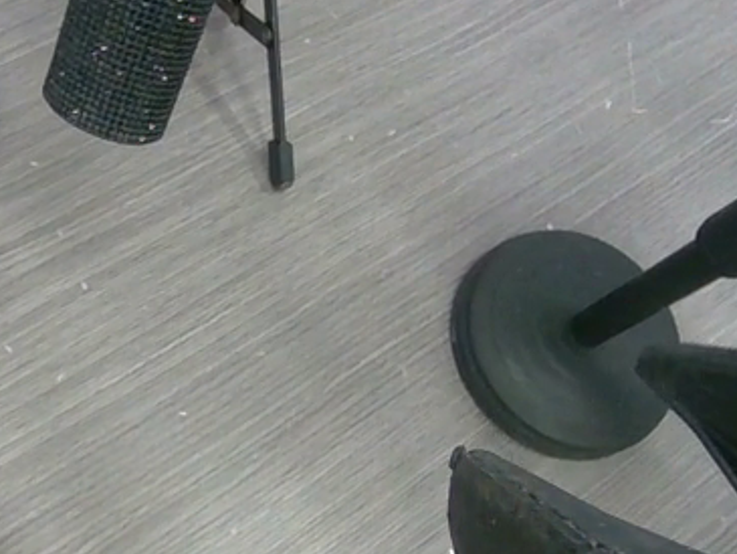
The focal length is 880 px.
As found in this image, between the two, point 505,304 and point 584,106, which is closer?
point 505,304

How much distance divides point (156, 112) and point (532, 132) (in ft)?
0.875

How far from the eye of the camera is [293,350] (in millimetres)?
386

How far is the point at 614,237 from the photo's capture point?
467 millimetres

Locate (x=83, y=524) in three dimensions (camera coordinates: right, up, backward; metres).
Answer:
(-0.112, -0.098, -0.327)

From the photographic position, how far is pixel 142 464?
344 mm

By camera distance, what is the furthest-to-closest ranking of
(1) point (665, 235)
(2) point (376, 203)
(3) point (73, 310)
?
(1) point (665, 235) > (2) point (376, 203) > (3) point (73, 310)

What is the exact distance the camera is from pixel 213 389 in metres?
0.367

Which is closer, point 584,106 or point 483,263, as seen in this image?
point 483,263

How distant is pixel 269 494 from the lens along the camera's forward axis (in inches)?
14.08

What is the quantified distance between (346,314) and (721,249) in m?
0.155

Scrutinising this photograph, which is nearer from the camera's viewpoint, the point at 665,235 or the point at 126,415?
the point at 126,415

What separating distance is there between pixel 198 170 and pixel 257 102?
49 mm

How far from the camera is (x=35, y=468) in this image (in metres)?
0.329

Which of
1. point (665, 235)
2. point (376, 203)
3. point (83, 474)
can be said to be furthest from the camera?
point (665, 235)

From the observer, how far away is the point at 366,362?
0.396 m

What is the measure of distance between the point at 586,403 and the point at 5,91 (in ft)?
0.980

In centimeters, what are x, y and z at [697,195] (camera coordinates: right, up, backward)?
(16.6, 4.1, -49.5)

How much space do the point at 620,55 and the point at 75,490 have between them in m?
0.371

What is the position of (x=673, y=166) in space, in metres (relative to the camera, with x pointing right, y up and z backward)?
(0.155, 0.056, -0.498)

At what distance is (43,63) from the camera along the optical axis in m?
0.400

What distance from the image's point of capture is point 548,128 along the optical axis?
481 millimetres

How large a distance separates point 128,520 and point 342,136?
21.2 cm
